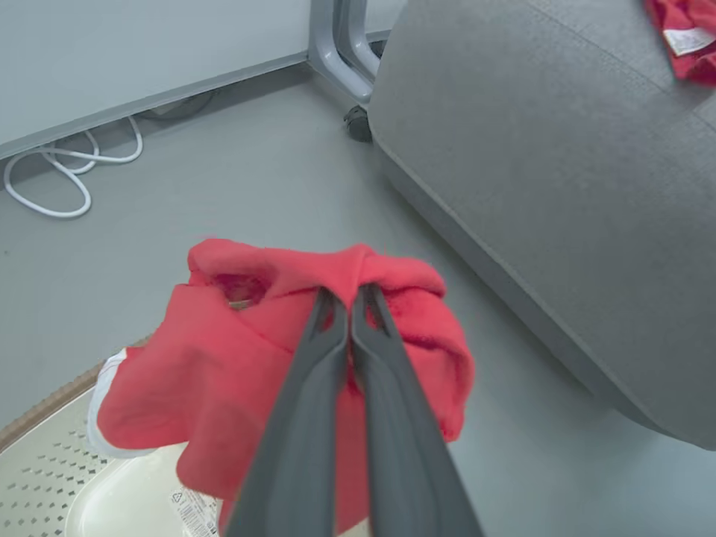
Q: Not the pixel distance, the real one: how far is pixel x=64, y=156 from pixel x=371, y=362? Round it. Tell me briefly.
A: ~67 centimeters
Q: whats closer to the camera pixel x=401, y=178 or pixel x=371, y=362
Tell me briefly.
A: Closer: pixel x=371, y=362
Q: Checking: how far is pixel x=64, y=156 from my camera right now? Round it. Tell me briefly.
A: Estimated at 54 centimeters.
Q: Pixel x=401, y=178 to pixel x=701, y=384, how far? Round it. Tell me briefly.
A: I'd say 38 centimeters.
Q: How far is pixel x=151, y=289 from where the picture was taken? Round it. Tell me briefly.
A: That's 47 centimeters.
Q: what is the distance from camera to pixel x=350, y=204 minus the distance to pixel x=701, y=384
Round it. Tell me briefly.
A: It's 29 centimeters farther away.
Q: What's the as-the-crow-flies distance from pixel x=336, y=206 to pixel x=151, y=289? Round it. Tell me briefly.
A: The distance is about 29 centimeters.
